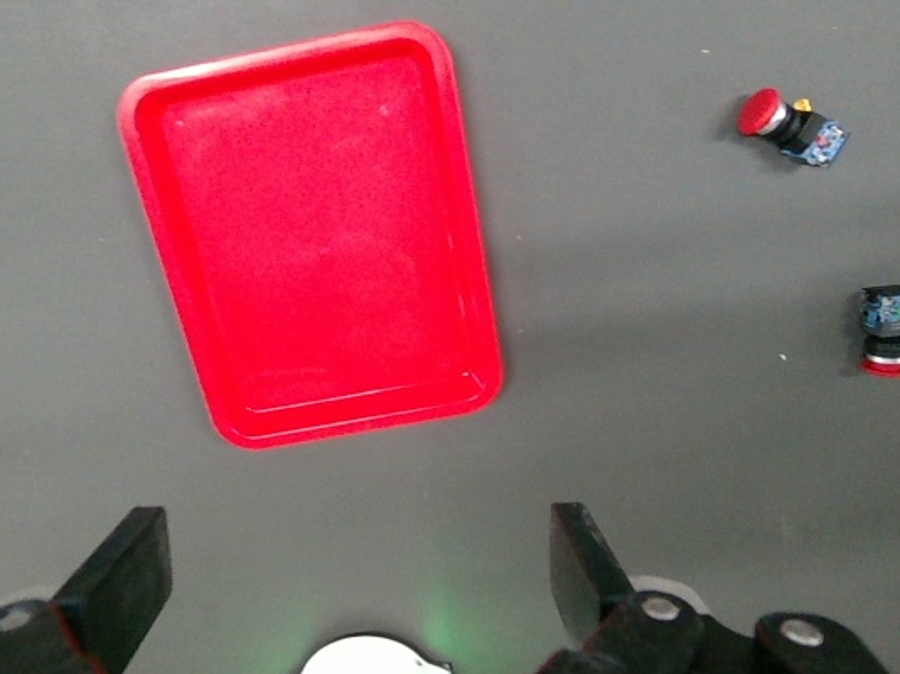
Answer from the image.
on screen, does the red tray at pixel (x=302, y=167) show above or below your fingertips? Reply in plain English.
The red tray at pixel (x=302, y=167) appears above the fingertips in the photo.
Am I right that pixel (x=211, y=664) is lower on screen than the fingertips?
Yep.
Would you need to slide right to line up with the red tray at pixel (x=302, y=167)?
Nope
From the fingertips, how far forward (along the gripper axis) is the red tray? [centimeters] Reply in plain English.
39.8 cm forward.
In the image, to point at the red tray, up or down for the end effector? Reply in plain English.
Up, in the camera frame.
